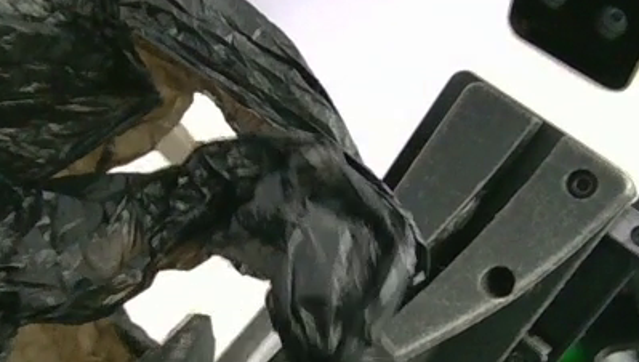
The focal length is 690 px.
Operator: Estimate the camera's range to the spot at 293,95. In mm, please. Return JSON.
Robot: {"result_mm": 153}
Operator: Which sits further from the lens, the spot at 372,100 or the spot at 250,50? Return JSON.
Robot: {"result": "spot at 372,100"}
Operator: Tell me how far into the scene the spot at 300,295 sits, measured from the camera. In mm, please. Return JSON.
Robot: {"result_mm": 128}
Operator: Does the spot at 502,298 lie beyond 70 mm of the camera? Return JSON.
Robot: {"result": true}
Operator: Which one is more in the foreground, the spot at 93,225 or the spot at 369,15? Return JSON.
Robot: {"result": "spot at 93,225"}
